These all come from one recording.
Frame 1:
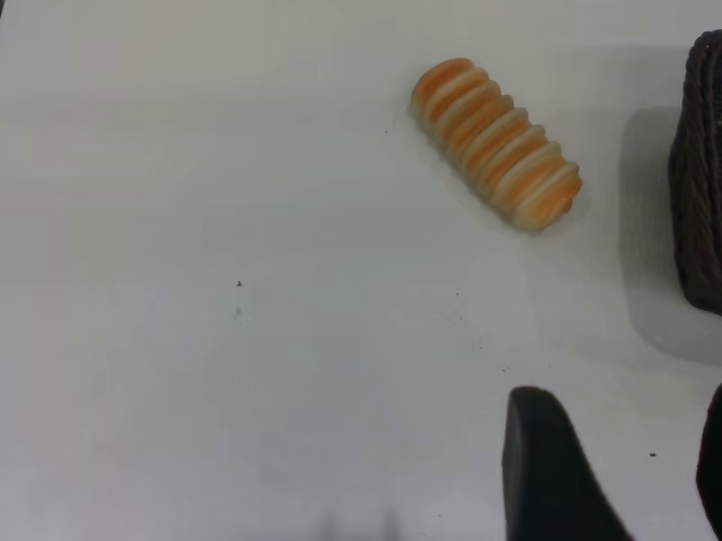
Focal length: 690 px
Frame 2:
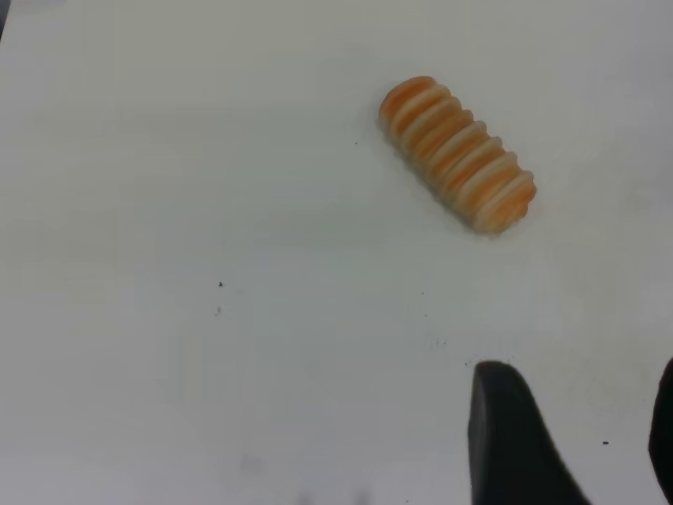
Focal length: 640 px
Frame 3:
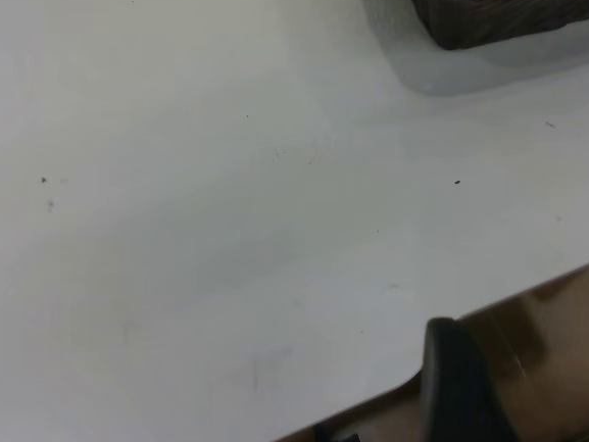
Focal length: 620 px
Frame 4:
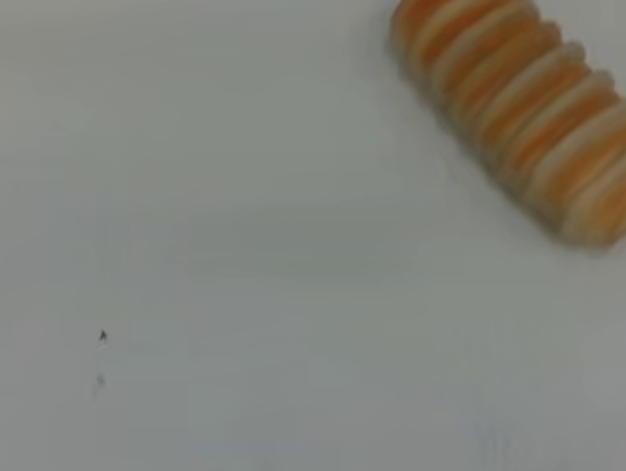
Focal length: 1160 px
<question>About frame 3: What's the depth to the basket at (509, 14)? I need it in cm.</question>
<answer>Around 42.6 centimeters.</answer>
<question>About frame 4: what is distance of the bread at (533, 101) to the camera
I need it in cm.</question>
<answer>The bread at (533, 101) sits about 49.2 centimeters away.</answer>
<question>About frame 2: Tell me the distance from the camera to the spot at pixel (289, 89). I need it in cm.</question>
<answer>55.6 centimeters.</answer>
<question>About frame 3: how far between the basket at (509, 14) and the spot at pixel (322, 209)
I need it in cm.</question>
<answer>It comes to 18.4 centimeters.</answer>
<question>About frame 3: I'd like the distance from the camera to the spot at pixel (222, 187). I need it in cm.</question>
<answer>Roughly 45.0 centimeters.</answer>
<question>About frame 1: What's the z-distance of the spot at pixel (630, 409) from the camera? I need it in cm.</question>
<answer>It's about 45.8 centimeters away.</answer>
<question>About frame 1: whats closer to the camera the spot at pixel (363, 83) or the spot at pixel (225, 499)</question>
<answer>Going with the spot at pixel (225, 499).</answer>
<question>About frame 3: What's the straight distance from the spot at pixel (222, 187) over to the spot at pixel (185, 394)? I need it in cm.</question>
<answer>Best guess: 14.4 centimeters.</answer>
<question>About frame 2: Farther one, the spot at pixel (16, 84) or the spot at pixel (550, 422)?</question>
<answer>The spot at pixel (16, 84), it's more distant.</answer>
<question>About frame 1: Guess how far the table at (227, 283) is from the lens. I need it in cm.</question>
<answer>Estimated at 48.5 centimeters.</answer>
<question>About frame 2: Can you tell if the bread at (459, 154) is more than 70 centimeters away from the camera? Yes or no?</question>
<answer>No.</answer>
